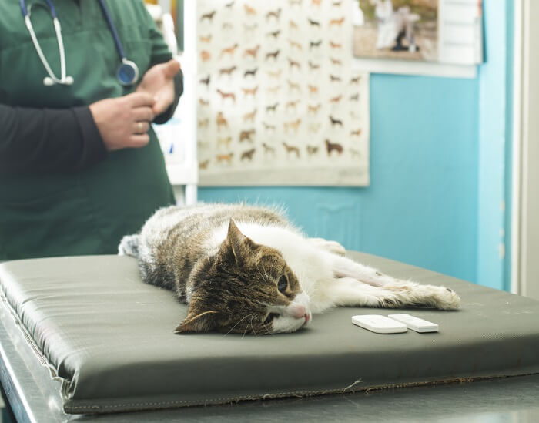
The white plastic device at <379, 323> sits 78.4 cm from the camera.
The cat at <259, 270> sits 84.9 cm from the camera.
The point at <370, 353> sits 73.4 cm from the camera.
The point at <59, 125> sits 125.8 cm from the camera.
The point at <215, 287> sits 83.7 cm from the camera.
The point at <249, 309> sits 81.1 cm from the camera.
